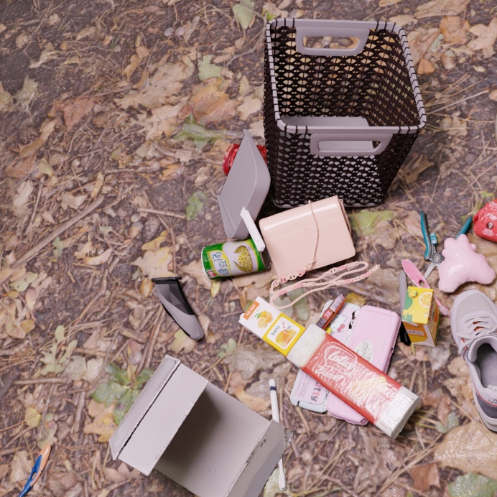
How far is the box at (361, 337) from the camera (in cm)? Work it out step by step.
Edge pixels: (370, 305), (331, 416)
Real size across the view ≈ 20.0 cm
Apparent size = √((370 - 331)² + (416 - 305)²) = 118 px
Focal length ≈ 660 px
Distance = focal length · real size / apparent size = 660 · 20.0 / 118 = 111.9 cm
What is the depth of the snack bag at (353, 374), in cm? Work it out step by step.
Edge pixels: (295, 341), (408, 420)
Real size across the view ≈ 22.2 cm
Apparent size = √((408 - 295)² + (420 - 341)²) = 138 px
Distance = focal length · real size / apparent size = 660 · 22.2 / 138 = 106.2 cm
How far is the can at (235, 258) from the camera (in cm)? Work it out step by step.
Edge pixels: (202, 264), (266, 253)
Real size across the view ≈ 12.5 cm
Apparent size = √((266 - 202)² + (264 - 253)²) = 65 px
Distance = focal length · real size / apparent size = 660 · 12.5 / 65 = 126.9 cm
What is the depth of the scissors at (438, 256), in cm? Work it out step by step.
Edge pixels: (424, 214), (424, 277)
Real size across the view ≈ 11.4 cm
Apparent size = 277 - 214 = 63 px
Distance = focal length · real size / apparent size = 660 · 11.4 / 63 = 119.4 cm
